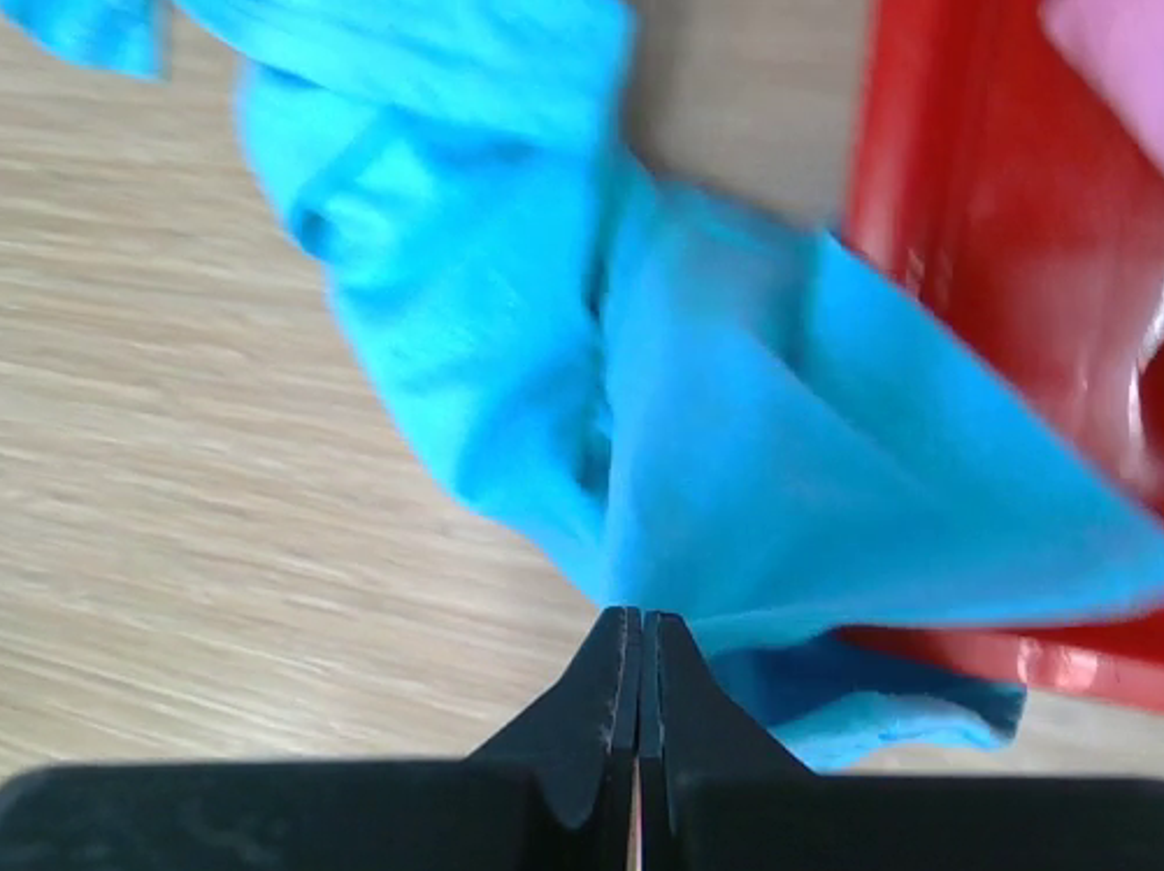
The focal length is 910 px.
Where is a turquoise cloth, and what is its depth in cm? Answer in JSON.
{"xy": [786, 479], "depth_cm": 18.4}
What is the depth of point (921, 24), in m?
0.183
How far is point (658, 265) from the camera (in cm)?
25.4
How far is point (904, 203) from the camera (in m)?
0.196
